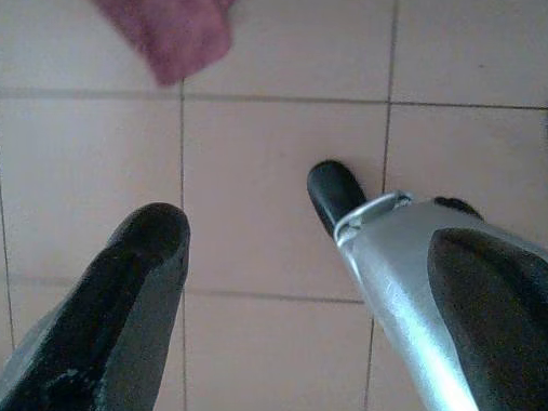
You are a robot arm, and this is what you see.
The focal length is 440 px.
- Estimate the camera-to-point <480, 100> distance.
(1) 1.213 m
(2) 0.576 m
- (2) 0.576 m
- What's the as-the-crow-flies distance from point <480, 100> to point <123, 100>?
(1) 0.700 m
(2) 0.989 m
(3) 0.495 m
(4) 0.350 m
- (3) 0.495 m
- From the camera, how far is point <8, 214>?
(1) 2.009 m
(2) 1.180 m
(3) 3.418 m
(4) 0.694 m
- (4) 0.694 m
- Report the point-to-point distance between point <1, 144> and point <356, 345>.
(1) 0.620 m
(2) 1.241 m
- (1) 0.620 m
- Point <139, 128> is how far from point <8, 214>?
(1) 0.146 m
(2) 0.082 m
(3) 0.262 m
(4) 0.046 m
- (3) 0.262 m
